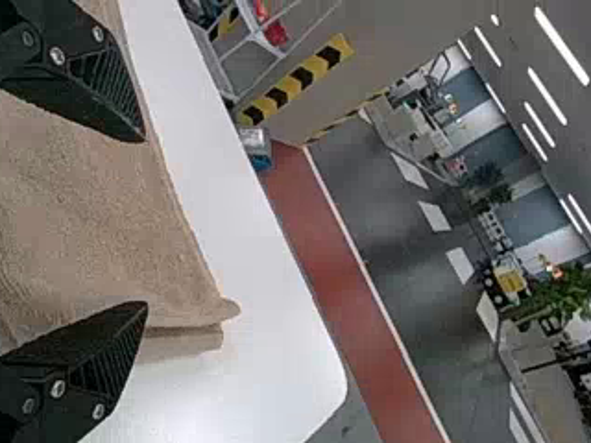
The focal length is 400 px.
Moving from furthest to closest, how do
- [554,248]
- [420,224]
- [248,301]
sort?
1. [554,248]
2. [420,224]
3. [248,301]

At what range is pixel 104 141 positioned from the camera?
0.329m

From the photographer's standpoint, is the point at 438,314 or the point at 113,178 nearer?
the point at 113,178

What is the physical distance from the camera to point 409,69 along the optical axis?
2.668 metres

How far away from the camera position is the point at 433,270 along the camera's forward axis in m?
5.079

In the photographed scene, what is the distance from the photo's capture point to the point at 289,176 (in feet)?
9.095

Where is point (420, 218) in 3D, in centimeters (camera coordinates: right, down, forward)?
(189.3, -4.2, 609.4)

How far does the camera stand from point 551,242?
42.853 ft

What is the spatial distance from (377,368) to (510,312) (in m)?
6.487

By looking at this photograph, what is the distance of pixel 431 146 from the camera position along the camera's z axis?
27.269ft

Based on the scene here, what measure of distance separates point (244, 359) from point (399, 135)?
6.908 m

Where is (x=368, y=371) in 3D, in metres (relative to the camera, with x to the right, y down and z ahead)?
(0.418, 0.866, 2.303)

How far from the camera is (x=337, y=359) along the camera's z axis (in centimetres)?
47.3

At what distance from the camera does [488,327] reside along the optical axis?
6.275m

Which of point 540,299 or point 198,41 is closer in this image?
point 198,41

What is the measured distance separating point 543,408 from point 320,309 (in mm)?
6008

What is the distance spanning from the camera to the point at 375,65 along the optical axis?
2465mm

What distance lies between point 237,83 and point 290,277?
221.2 centimetres

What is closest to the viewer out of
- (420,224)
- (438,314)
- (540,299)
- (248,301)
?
(248,301)

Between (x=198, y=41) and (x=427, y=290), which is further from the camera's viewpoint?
(x=427, y=290)

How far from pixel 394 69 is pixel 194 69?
2328mm

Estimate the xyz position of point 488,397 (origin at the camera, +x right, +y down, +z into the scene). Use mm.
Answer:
(2058, 1884, 4253)

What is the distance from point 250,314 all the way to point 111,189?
172 millimetres
